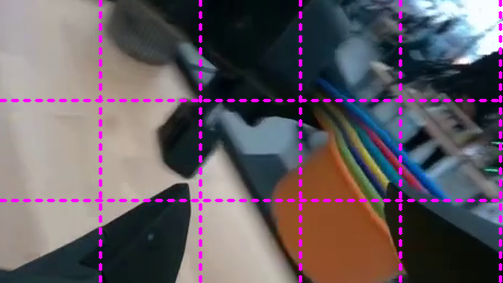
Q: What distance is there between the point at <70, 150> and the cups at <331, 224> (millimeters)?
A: 317 mm
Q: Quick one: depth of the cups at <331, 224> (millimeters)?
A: 193 mm
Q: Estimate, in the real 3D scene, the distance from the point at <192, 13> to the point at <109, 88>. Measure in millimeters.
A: 367 mm
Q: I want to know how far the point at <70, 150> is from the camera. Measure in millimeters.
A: 391 mm
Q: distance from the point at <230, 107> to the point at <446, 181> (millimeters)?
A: 2743 mm
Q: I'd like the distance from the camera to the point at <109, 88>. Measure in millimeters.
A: 498 mm
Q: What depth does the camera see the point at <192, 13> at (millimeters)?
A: 174 mm
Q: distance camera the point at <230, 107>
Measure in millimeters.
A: 212 mm
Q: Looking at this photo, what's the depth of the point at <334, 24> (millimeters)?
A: 150 mm
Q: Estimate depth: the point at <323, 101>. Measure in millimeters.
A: 209 mm
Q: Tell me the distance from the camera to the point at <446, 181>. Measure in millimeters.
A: 2539 mm
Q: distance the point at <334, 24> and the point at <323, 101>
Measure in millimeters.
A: 65 mm
